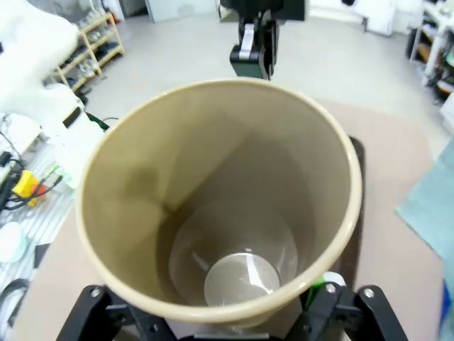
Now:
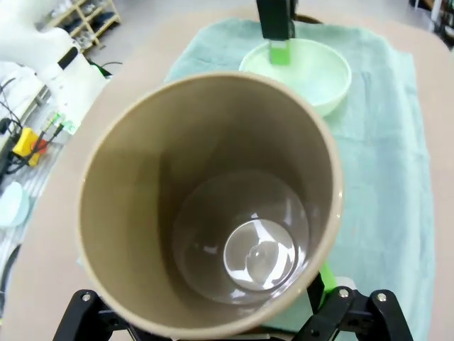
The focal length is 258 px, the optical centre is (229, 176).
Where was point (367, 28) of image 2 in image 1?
[351, 120]
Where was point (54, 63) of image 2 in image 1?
[59, 121]
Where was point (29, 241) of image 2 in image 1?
[34, 292]
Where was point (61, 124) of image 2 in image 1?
[61, 175]
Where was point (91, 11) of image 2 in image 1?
[96, 39]
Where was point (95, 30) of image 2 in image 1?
[98, 59]
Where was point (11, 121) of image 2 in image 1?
[12, 159]
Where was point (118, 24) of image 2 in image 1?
[121, 55]
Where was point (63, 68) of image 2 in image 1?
[67, 127]
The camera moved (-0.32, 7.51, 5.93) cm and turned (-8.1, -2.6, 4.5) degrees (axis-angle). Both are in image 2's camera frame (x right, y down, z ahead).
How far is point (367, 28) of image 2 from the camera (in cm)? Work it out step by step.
Same point in image 1: (351, 120)
Lens distortion: too large to triangulate
Depth by eye: about 35.6 cm
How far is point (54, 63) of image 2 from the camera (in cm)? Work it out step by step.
Same point in image 1: (59, 121)
Lens distortion: too large to triangulate
Depth by eye: about 40.8 cm
